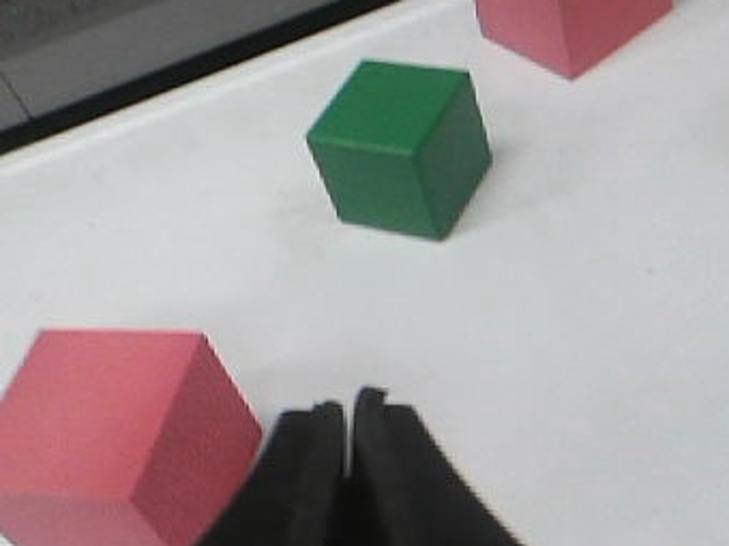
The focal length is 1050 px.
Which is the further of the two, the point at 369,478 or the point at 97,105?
the point at 97,105

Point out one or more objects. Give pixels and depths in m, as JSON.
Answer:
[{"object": "pink cube", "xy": [108, 452], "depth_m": 0.304}]

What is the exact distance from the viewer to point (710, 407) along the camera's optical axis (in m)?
0.327

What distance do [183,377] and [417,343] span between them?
94mm

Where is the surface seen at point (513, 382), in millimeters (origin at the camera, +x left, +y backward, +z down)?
(-50, -353, 36)

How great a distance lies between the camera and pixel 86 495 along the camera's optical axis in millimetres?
297

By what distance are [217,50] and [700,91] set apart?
9.45 inches

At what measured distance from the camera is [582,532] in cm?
31.2

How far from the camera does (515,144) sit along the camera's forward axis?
0.430 metres

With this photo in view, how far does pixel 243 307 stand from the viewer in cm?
41.1

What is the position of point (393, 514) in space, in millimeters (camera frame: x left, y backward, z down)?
(-3, -93, 21)

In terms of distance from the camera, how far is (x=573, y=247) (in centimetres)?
38.5

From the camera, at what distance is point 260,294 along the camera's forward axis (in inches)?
16.27

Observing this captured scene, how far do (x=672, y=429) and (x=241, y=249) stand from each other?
0.190 metres

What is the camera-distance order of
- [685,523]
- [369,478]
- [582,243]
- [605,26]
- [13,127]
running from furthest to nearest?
1. [13,127]
2. [605,26]
3. [582,243]
4. [685,523]
5. [369,478]

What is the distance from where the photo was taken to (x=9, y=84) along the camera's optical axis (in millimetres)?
514

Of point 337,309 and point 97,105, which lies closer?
point 337,309

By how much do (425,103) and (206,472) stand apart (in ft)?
0.505
